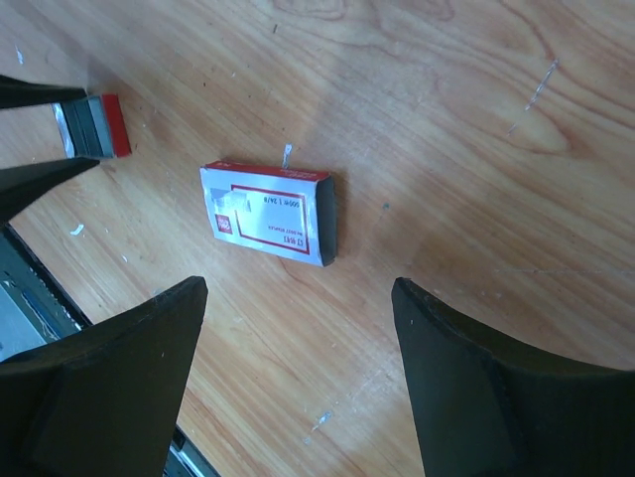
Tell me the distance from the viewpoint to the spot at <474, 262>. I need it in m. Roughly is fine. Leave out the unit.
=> 0.14
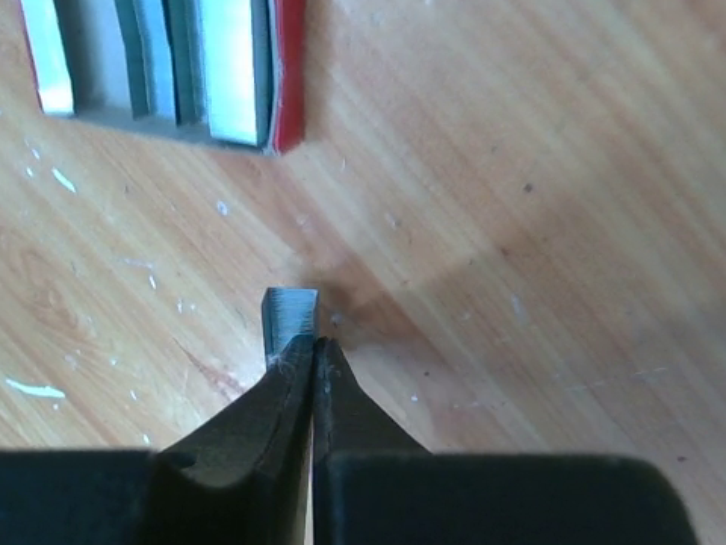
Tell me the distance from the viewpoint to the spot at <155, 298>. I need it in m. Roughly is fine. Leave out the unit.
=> 0.17
